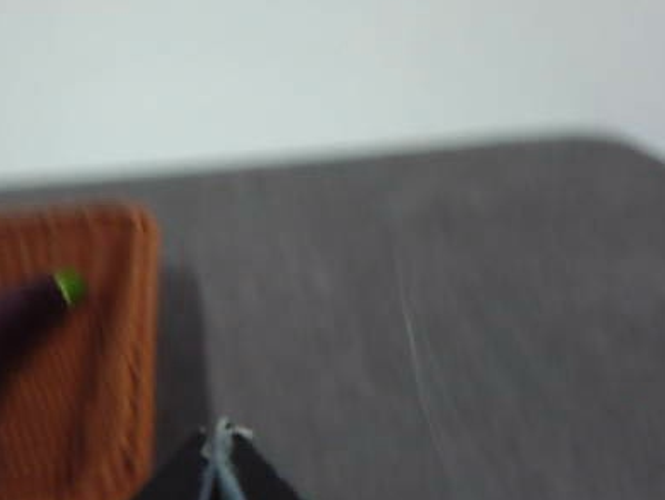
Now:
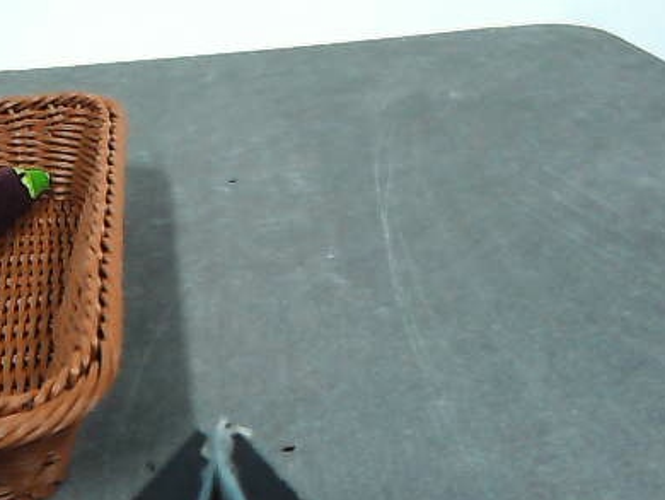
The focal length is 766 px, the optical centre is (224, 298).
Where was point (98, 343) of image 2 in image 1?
[128, 447]
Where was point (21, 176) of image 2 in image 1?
[57, 282]
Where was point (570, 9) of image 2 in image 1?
[586, 117]
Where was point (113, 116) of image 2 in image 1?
[145, 226]
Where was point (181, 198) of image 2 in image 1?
[210, 302]
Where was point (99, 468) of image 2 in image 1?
out of view
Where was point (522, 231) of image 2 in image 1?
[546, 334]
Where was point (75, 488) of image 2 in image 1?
out of view
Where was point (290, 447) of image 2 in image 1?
out of view
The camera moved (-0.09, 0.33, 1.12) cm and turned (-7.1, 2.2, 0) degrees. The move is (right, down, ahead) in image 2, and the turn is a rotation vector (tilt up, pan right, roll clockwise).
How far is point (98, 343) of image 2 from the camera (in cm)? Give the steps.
Same point in image 1: (128, 447)
Lens distortion: small
Without the rotation = (128, 447) rotated by (7.1, -2.2, 0) degrees = (100, 351)
Parallax in y = 351 - 343 = 8 px, too small to triangulate
Estimated depth ≈ 24.7 cm
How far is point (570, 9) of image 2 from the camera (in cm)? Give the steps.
Same point in image 1: (586, 117)
Lens distortion: small
Without the rotation = (586, 117) rotated by (7.1, -2.2, 0) degrees = (563, 17)
Parallax in y = 17 - 9 = 8 px, too small to triangulate
Estimated depth ≈ 72.6 cm
